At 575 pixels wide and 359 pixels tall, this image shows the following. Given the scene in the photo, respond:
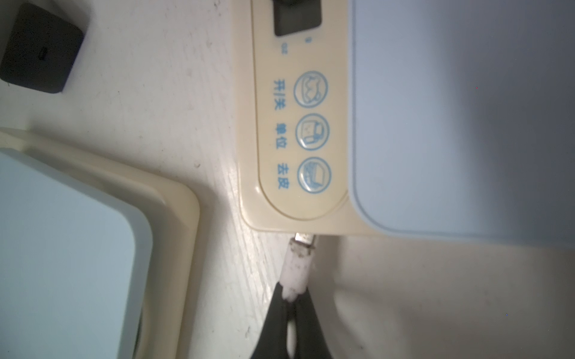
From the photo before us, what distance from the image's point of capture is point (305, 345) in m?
0.061

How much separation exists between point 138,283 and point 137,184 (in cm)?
4.2

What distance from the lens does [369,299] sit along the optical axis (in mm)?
89

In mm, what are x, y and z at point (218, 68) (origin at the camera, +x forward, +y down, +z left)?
(103, -52, 36)

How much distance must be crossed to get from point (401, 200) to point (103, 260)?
117 millimetres

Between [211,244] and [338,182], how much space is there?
0.080 metres

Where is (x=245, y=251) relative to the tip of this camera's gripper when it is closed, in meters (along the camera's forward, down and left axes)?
(0.010, -0.015, 0.023)

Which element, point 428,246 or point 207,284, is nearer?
point 428,246

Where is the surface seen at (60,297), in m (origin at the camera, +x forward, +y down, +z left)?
(0.094, 0.052, 0.107)

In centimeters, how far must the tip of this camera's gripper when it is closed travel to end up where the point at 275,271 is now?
1.2

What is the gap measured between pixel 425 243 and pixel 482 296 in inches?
1.03

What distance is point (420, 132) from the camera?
0.188ft

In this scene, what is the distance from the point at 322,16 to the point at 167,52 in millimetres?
91

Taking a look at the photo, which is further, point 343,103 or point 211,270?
point 211,270

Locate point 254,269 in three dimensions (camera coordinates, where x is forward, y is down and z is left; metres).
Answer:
(0.104, 0.044, 0.018)

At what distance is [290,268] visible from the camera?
82 mm

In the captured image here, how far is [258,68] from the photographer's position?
7.6cm

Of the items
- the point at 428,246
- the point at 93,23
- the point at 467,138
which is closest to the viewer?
the point at 467,138

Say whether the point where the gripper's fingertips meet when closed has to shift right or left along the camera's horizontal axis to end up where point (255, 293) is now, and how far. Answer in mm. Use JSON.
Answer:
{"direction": "left", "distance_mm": 19}

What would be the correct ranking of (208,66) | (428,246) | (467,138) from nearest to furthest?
(467,138)
(428,246)
(208,66)

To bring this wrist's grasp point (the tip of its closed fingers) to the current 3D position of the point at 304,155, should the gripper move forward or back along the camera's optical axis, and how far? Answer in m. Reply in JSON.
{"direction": "back", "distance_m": 0.024}

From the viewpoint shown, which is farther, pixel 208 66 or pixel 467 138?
pixel 208 66

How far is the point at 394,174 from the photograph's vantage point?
0.191ft

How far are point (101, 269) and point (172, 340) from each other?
0.053 metres

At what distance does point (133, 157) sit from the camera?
0.119 m

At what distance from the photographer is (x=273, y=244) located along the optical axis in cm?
10.1

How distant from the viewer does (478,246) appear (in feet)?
0.251
